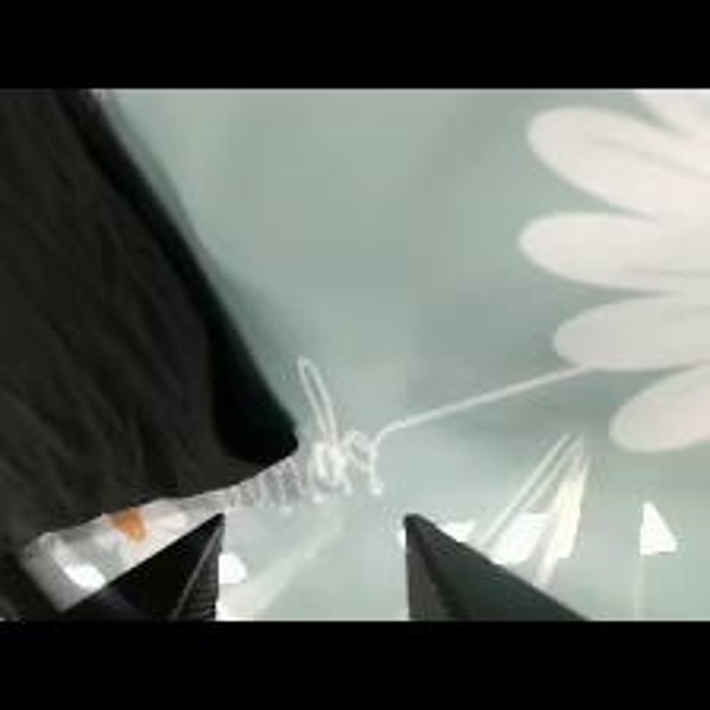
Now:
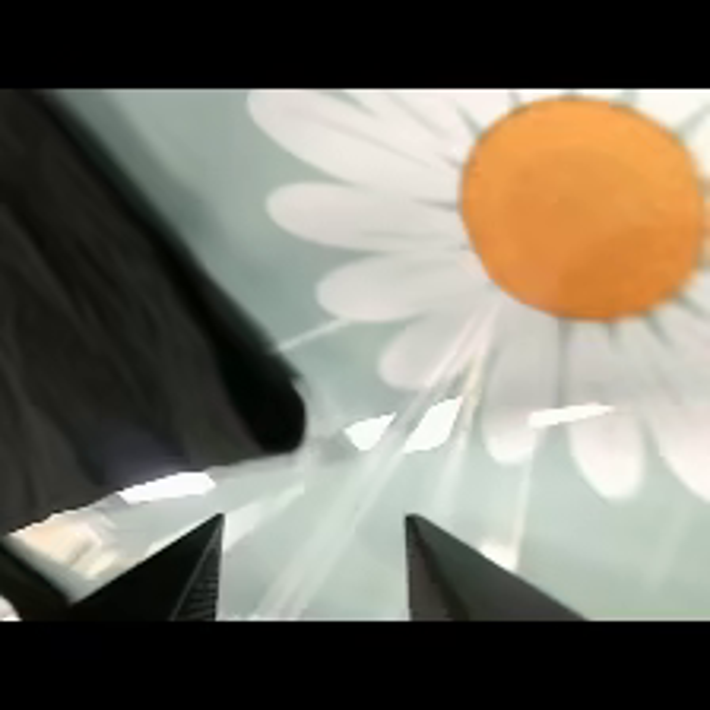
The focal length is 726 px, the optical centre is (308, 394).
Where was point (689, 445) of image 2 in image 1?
out of view
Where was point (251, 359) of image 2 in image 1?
moved
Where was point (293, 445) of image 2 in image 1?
moved
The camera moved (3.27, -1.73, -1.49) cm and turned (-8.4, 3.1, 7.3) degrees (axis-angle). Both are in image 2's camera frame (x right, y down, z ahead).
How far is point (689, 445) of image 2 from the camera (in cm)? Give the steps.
Match in image 1: out of view, so can't triangulate
Estimated depth ≈ 15.0 cm
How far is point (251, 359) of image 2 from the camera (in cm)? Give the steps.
Match in image 1: it moved, so can't triangulate
Estimated depth ≈ 20.9 cm
